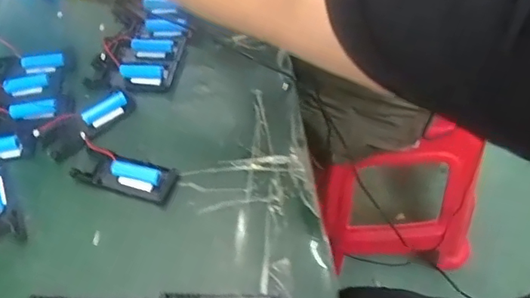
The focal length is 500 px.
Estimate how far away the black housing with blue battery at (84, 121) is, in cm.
53.7
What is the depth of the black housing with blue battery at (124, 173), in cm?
49.6
